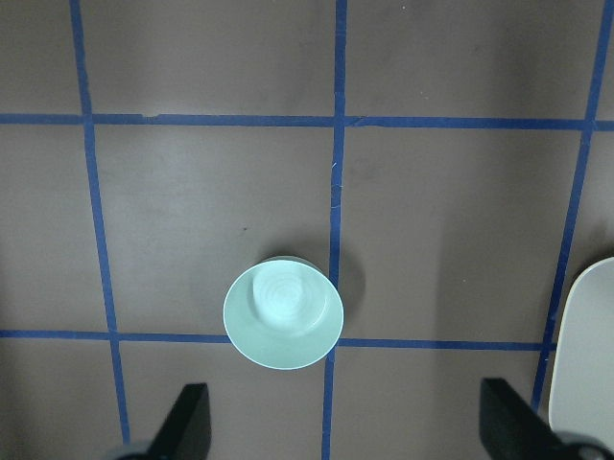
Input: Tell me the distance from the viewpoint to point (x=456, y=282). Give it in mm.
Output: ~469 millimeters
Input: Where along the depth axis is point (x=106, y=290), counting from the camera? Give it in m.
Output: ~0.483 meters
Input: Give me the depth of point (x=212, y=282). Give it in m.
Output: ~0.476 meters
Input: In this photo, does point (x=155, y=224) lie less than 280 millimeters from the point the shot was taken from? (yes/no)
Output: no
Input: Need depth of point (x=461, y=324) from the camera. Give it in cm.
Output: ~48.3 centimeters
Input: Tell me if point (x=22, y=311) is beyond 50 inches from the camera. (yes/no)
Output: no
